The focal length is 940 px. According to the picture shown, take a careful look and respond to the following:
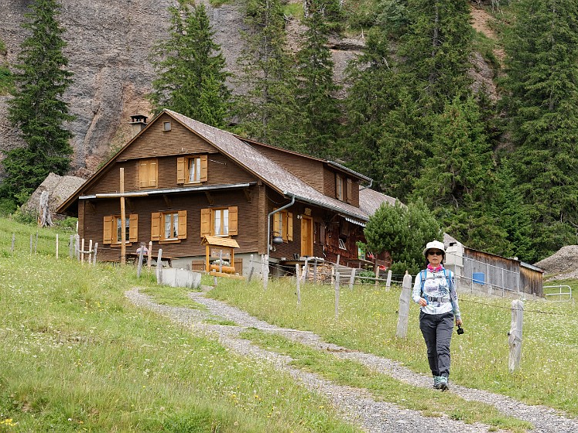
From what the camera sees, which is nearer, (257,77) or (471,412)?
(471,412)

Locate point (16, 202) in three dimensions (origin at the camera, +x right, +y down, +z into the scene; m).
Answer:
(-18.65, -0.98, 64.40)

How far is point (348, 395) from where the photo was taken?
576 inches

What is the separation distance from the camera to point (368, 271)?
41.2 metres

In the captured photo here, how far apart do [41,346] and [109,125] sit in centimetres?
6123

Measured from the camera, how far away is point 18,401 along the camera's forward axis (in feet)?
37.4

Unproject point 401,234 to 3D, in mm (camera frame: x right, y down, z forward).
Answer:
(4523, 728, 37483)

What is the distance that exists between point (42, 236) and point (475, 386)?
3718cm

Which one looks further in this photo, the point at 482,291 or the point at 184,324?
the point at 482,291

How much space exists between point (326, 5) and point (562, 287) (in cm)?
3679

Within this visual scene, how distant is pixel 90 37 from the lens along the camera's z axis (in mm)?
78753

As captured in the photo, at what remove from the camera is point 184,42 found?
71.7 metres

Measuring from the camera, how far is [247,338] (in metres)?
20.6

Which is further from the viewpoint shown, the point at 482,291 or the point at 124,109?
the point at 124,109

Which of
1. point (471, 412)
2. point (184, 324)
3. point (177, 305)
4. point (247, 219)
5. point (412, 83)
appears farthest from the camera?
point (412, 83)

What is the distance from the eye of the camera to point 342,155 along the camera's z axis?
69.5 m

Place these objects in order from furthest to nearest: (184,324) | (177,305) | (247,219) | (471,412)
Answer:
(247,219) → (177,305) → (184,324) → (471,412)

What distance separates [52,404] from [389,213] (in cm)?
2767

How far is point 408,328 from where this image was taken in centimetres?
2236

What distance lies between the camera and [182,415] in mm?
11226

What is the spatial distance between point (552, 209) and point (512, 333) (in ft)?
154

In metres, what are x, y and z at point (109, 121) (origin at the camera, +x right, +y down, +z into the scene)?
(-14.16, -7.54, 74.10)

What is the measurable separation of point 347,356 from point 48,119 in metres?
52.4
